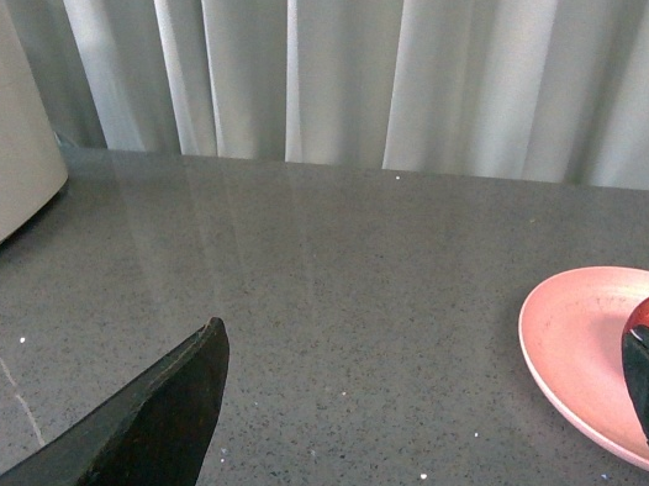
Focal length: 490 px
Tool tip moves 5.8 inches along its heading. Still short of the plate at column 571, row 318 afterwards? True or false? True
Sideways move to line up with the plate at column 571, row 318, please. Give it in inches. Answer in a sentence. That's 6.9 inches to the right.
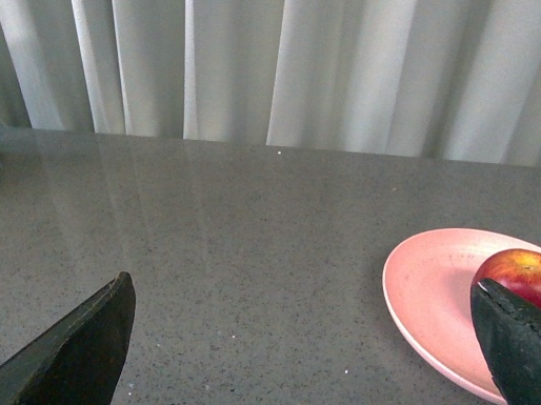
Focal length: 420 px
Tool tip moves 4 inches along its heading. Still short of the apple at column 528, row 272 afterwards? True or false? True
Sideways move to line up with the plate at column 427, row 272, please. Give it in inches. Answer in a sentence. That's 6.9 inches to the right.
